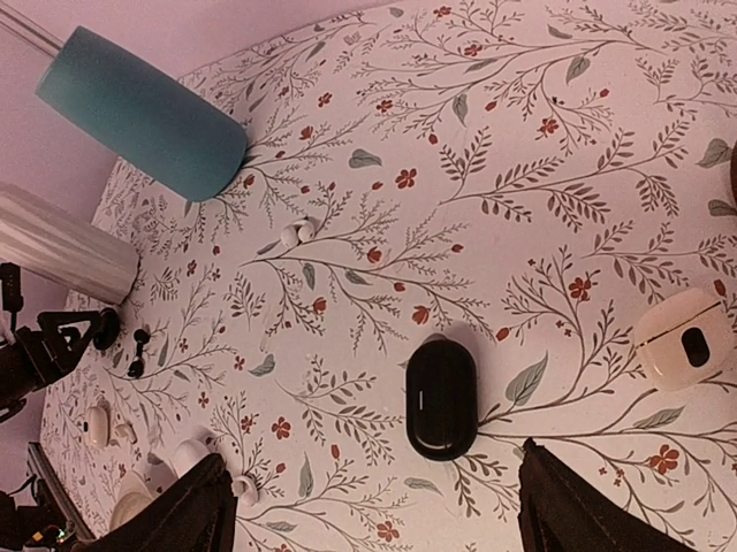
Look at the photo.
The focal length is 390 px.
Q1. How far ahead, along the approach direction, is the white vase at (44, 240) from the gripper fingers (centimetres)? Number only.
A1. 24.2

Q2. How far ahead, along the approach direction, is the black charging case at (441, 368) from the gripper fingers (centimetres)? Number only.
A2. 9.7

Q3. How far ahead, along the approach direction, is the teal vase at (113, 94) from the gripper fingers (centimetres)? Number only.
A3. 23.1

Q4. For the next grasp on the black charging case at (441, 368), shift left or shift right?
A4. right

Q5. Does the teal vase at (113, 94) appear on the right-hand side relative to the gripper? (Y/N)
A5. N.

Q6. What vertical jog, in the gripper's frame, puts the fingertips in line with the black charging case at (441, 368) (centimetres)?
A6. 4.3 down

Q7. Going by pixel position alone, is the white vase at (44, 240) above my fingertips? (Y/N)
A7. Y.

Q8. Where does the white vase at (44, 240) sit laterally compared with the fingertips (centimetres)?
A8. 34.8 left

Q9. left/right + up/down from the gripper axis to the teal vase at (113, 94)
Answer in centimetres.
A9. 21.2 left and 11.4 up

